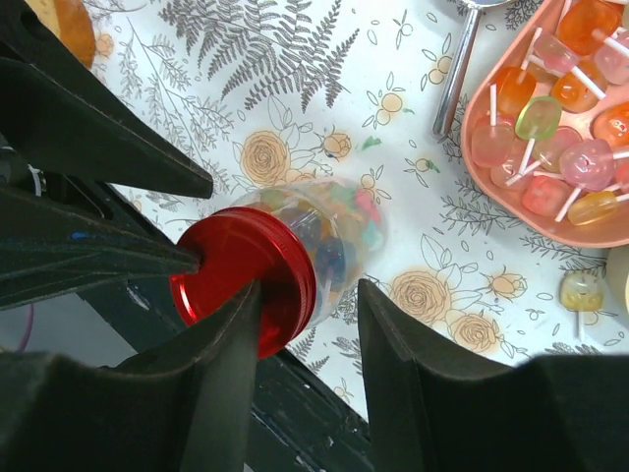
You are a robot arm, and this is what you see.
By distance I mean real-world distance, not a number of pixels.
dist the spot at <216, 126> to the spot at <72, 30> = 14.5 cm.
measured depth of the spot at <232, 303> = 11.6 cm.
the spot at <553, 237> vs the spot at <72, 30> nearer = The spot at <553, 237>.
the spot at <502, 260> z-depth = 23.5 cm.
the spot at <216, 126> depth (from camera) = 29.2 cm.
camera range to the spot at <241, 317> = 10.5 cm.
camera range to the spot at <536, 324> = 23.6 cm.
